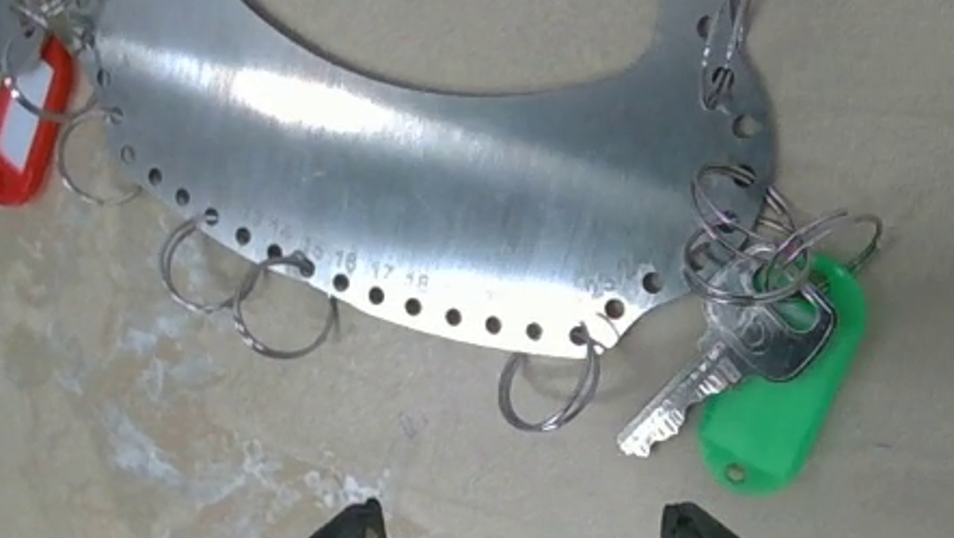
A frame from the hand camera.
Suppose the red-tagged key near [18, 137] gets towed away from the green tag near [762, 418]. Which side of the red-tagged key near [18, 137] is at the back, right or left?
right

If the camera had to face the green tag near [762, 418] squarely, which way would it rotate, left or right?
right

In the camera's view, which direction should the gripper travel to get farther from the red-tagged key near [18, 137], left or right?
right

